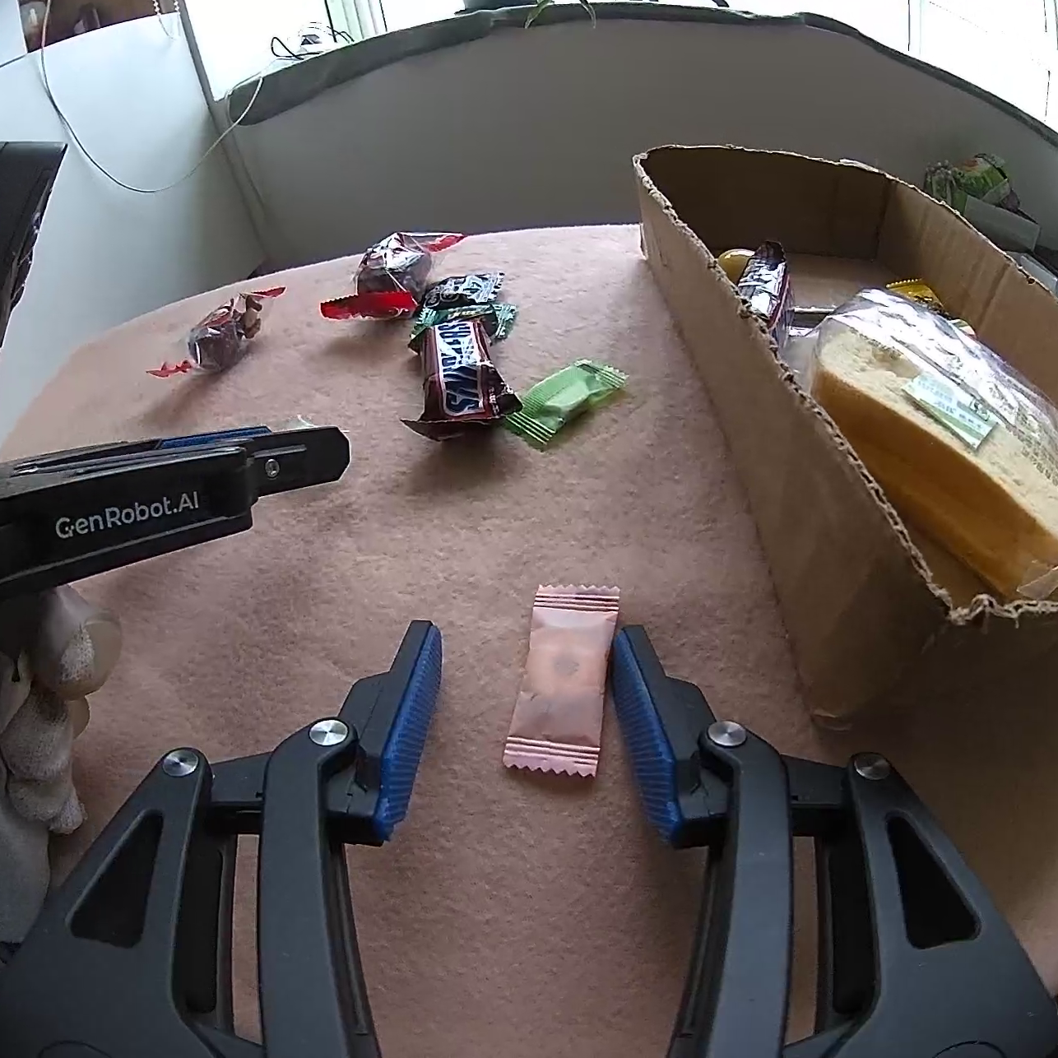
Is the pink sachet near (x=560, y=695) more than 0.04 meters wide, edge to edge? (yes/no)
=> No
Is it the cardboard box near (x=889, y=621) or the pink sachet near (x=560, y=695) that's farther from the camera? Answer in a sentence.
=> It's the pink sachet.
